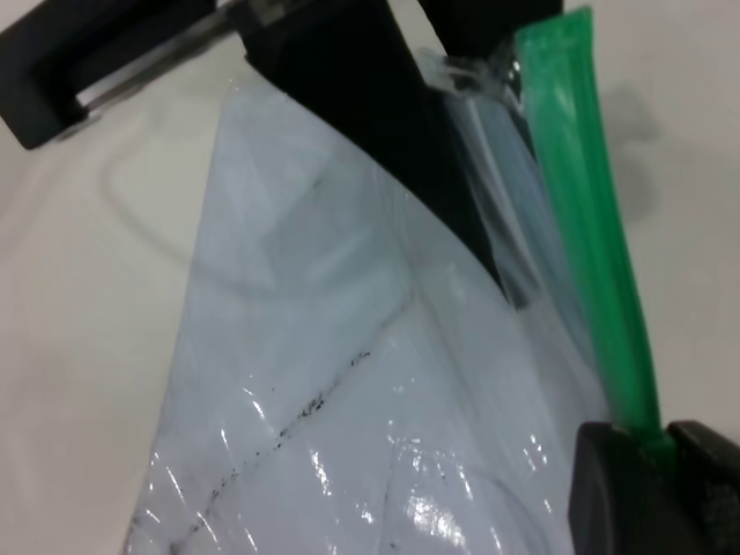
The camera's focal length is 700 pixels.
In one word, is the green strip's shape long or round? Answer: Long
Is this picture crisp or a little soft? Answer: A little soft and blurry
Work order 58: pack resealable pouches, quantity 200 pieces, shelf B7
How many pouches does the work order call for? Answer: 200 pieces
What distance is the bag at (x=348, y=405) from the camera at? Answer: Its depth is about 0.270 m.
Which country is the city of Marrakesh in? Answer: Morocco
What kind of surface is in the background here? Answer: A plain, pale surface
